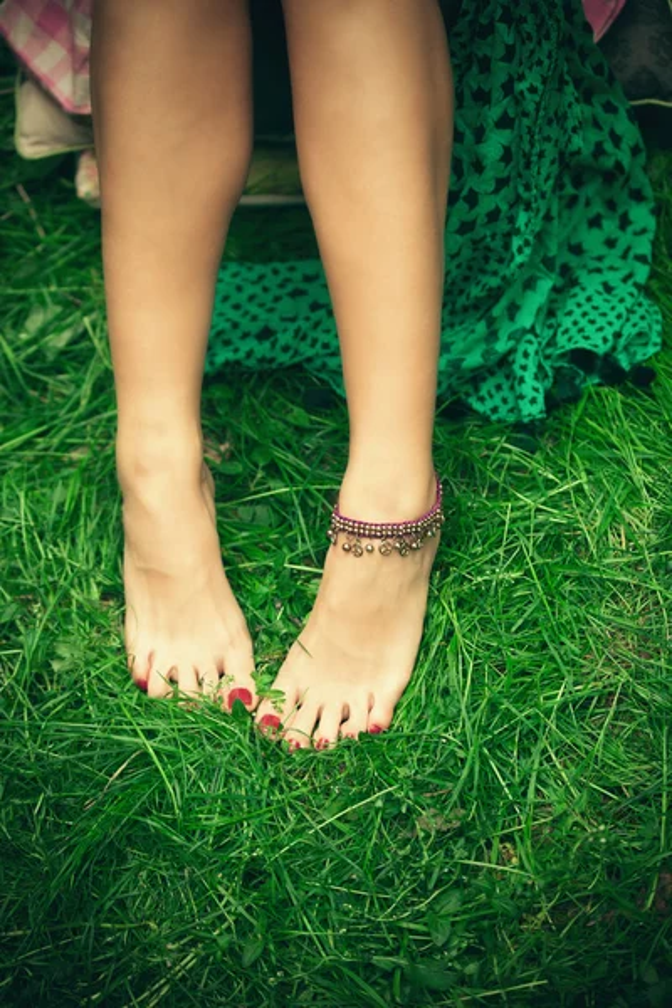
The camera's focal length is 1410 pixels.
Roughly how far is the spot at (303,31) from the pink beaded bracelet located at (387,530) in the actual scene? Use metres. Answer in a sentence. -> Taking depth into account, the spot at (303,31) and the pink beaded bracelet located at (387,530) are 0.322 metres apart.
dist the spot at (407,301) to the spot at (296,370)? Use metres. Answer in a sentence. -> The segment joining the spot at (407,301) and the spot at (296,370) has a length of 0.264 metres.
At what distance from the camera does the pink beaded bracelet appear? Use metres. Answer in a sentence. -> In camera coordinates, the pink beaded bracelet has a depth of 0.942 metres.
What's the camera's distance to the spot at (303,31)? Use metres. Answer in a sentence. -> The image puts the spot at (303,31) at a depth of 0.853 metres.
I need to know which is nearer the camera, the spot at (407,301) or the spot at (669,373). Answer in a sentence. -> Between the spot at (407,301) and the spot at (669,373), the one more in the foreground is the spot at (407,301).
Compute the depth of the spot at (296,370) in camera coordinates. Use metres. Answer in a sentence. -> In camera coordinates, the spot at (296,370) has a depth of 1.143 metres.
